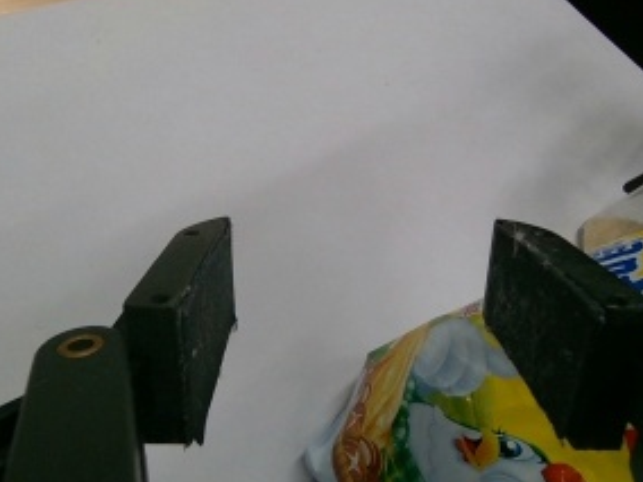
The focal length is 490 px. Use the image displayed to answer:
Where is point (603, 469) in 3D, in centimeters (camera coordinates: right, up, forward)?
(6.7, -5.4, 11.6)

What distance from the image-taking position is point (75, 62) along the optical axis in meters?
0.249

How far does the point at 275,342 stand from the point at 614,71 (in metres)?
0.461

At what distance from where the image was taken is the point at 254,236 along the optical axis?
9.44 inches

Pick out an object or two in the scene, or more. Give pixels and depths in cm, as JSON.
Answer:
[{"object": "white table", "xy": [175, 125], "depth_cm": 25.4}]

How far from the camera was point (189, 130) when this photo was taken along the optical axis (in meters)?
0.256

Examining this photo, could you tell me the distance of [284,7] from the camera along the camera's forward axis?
337 millimetres

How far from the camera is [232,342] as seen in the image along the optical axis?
20.9cm

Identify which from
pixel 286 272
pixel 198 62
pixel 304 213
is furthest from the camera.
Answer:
pixel 198 62

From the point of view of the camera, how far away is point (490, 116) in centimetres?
37.0

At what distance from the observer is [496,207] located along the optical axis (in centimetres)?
32.3

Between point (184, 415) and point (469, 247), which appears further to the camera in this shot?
point (469, 247)

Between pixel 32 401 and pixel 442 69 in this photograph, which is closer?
pixel 32 401

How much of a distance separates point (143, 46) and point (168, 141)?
0.067 meters

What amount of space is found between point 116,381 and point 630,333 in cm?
7.0

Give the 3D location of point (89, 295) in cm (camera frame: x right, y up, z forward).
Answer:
(-9.4, -2.2, 19.6)

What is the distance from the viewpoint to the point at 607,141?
0.419 metres

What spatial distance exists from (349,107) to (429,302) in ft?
0.439
